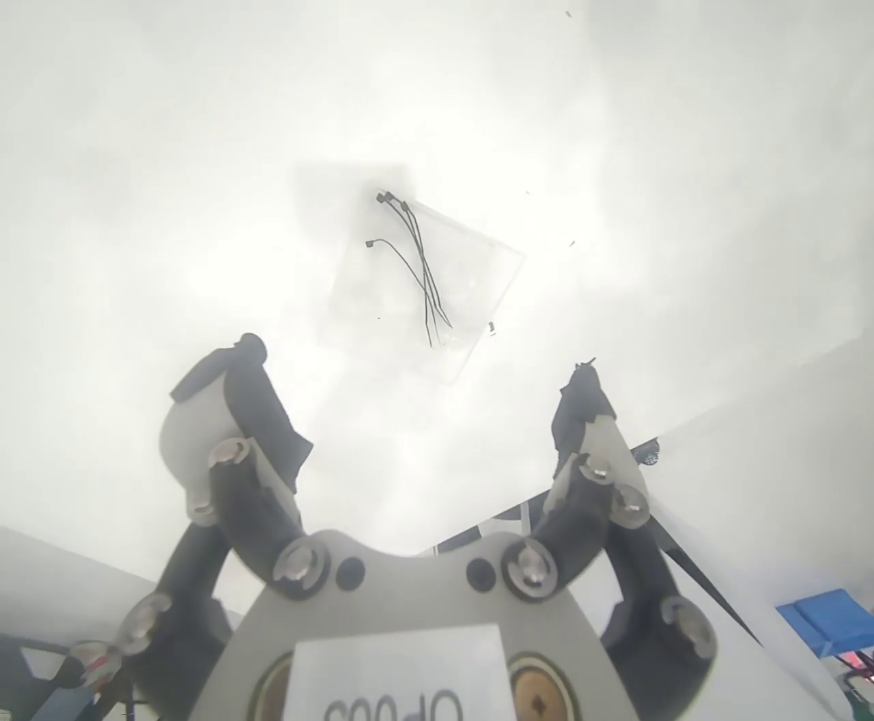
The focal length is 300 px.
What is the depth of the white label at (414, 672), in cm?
4.6
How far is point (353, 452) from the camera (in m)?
0.28
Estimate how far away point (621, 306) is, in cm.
23.4
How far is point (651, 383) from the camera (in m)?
0.27
